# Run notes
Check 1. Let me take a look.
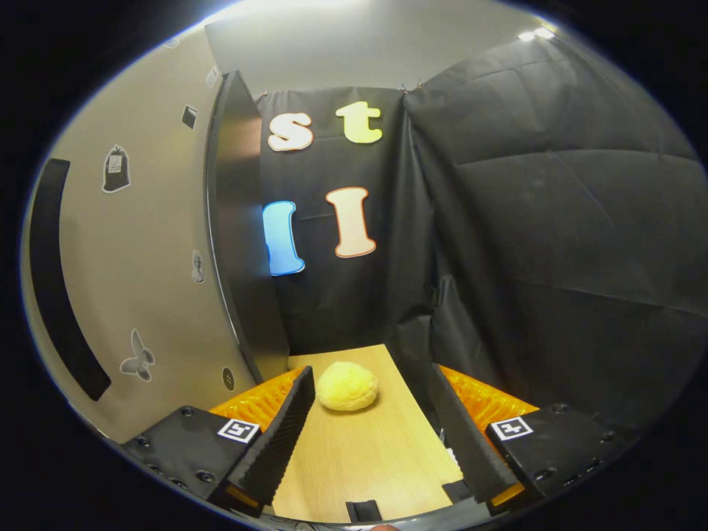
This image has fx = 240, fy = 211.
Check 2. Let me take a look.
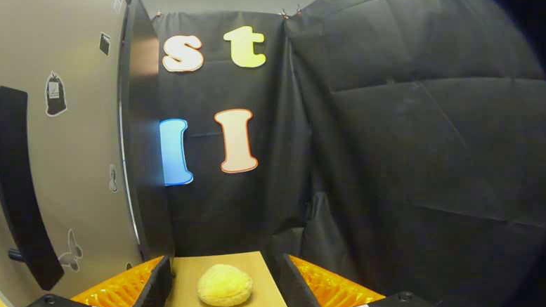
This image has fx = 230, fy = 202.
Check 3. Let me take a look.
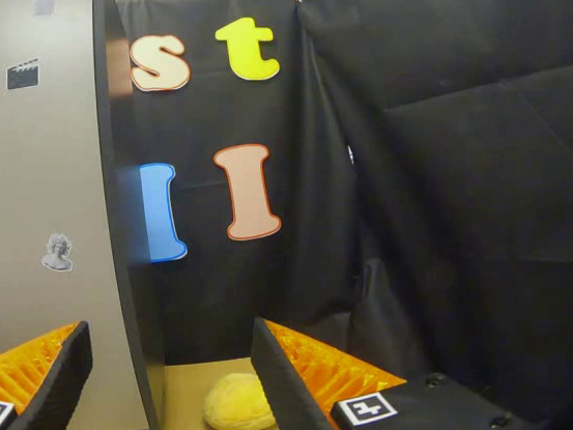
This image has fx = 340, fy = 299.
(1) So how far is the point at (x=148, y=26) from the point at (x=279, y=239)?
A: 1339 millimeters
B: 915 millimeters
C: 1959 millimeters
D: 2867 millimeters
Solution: B
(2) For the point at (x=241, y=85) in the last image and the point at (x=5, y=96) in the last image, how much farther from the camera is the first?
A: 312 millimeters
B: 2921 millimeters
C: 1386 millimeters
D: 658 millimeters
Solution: D
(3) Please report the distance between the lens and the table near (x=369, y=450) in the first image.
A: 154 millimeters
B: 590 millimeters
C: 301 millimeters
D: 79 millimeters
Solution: C
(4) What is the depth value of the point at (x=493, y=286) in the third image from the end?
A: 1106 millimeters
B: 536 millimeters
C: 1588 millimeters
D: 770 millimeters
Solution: D
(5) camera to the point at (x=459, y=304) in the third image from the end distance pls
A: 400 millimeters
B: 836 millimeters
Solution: B
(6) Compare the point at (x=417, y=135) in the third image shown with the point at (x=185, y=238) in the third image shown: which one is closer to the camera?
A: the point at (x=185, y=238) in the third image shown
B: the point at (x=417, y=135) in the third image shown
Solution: B
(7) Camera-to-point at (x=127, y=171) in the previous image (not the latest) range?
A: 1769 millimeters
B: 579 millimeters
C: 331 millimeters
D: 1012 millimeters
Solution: C
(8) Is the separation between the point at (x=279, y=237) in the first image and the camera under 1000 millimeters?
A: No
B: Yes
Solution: B
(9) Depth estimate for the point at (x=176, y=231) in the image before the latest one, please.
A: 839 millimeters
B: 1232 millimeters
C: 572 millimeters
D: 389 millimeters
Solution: A
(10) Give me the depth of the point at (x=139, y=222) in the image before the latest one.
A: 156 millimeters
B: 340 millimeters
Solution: B
